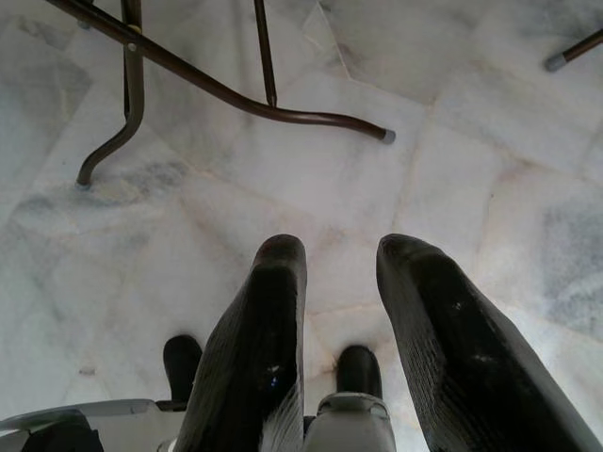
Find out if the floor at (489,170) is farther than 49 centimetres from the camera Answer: Yes.
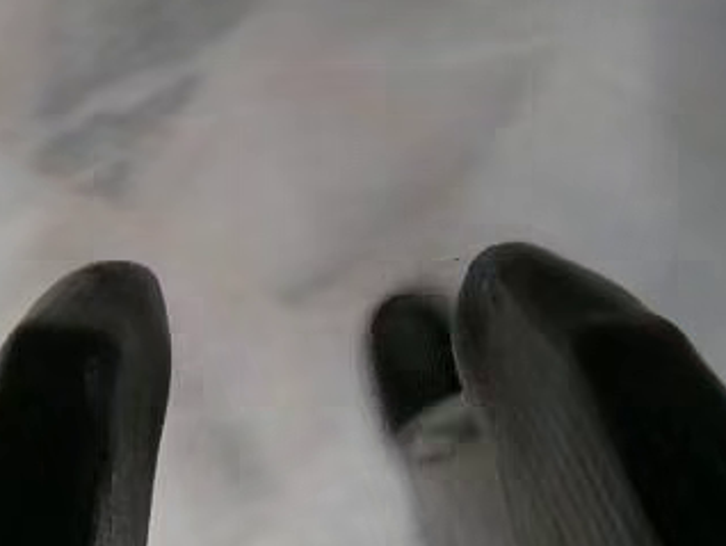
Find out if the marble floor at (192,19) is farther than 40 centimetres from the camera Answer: Yes.
